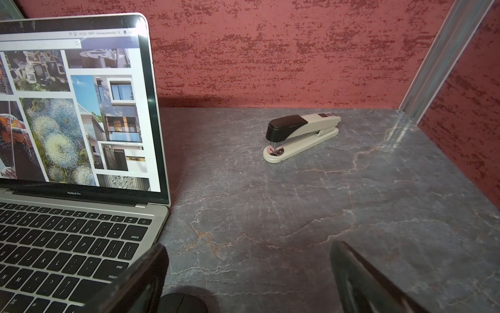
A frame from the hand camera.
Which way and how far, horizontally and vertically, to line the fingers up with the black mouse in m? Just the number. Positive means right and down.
(-0.066, +0.094)

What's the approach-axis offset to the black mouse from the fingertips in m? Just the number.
0.021

